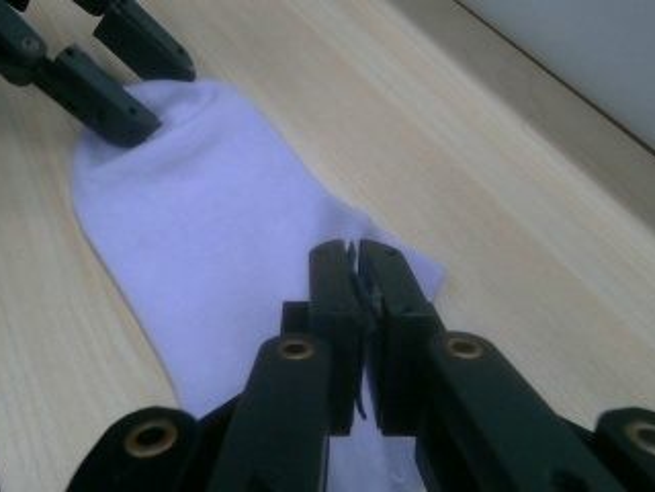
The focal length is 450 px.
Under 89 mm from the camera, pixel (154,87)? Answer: no
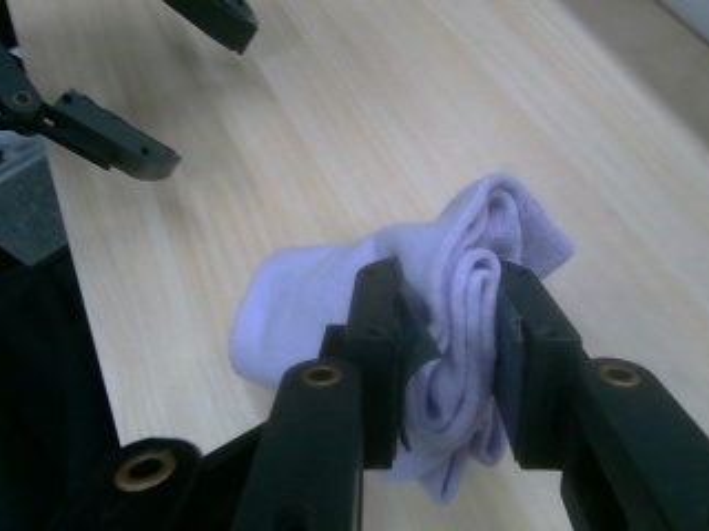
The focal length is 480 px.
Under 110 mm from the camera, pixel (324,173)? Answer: no
